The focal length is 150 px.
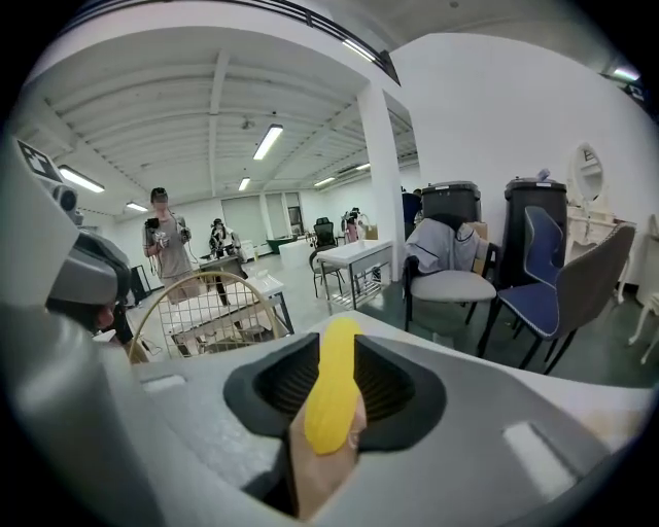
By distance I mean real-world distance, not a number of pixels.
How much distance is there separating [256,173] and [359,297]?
453.8cm

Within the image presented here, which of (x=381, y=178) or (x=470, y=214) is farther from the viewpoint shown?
(x=381, y=178)

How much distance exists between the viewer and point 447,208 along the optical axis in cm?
121.8

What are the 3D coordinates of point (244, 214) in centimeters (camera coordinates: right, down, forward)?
(-328.7, -165.3, 518.8)

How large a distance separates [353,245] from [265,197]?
497.8 cm

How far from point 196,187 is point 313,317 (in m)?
4.943

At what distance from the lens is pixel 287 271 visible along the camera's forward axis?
146.14 inches

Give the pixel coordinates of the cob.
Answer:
(333, 396)

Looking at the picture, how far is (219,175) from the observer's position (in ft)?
10.778

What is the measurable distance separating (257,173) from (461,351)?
17.752 feet

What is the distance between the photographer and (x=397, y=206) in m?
1.522

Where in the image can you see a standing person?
(165, 246)

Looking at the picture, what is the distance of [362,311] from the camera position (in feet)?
4.499

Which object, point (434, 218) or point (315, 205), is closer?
point (434, 218)

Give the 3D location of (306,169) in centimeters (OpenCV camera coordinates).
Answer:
(-85.5, -285.8, 449.8)

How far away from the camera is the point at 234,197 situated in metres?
4.835

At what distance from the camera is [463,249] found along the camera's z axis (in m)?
0.772

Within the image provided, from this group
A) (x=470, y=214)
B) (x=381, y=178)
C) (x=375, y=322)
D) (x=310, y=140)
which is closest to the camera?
(x=375, y=322)

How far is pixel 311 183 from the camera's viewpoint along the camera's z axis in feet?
17.463
